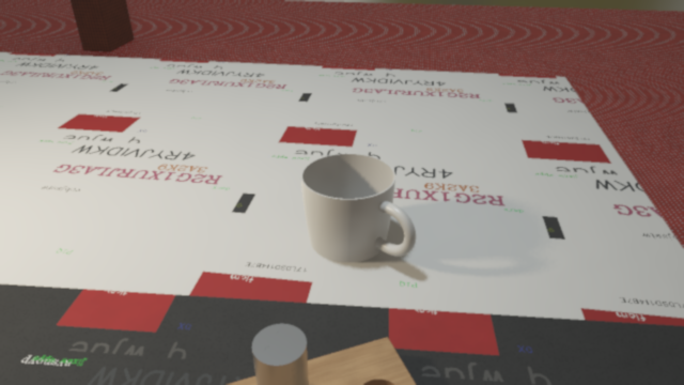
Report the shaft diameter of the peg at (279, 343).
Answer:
32 millimeters
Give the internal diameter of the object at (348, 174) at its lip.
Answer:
83 millimeters
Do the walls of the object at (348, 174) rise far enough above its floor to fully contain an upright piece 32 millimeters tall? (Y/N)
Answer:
Y
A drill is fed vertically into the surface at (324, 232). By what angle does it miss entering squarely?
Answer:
85°
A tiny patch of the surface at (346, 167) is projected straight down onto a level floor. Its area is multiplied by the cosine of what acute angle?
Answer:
88°
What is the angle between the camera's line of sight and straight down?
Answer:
59°
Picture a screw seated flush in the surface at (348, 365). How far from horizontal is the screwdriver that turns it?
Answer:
90°
